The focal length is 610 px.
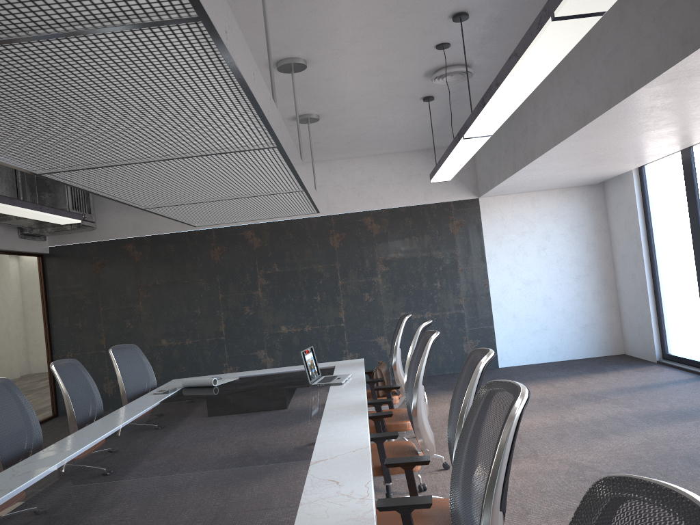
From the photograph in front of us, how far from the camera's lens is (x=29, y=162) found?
3114 mm

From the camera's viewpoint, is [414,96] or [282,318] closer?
[414,96]

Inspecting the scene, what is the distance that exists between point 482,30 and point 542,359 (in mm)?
5648

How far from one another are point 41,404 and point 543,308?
7.40 meters

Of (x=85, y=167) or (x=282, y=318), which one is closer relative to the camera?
(x=85, y=167)

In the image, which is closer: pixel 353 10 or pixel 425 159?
pixel 353 10

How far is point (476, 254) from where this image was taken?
29.6 ft

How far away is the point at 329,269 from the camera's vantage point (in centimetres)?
906

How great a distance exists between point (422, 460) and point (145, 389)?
12.1ft

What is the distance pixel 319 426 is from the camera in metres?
3.35

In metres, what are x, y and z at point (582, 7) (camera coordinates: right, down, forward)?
(0.88, -0.96, 2.28)

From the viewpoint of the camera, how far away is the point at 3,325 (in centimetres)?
797

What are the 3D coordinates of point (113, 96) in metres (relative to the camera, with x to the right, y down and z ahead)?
(-0.89, -0.63, 2.28)

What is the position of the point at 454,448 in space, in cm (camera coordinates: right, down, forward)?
(41, 73, 239)

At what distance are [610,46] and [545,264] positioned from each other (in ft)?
16.9

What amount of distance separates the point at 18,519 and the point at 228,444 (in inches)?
41.1

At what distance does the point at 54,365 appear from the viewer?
4.54 m

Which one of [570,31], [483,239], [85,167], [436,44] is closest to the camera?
[570,31]

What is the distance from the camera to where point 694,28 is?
3235 millimetres

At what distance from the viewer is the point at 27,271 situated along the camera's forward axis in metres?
8.69

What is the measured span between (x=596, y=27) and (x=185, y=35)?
11.8ft

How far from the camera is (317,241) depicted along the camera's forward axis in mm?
9068

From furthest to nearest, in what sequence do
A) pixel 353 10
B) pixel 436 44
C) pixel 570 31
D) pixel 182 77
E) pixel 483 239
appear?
pixel 483 239 > pixel 436 44 > pixel 353 10 > pixel 570 31 > pixel 182 77
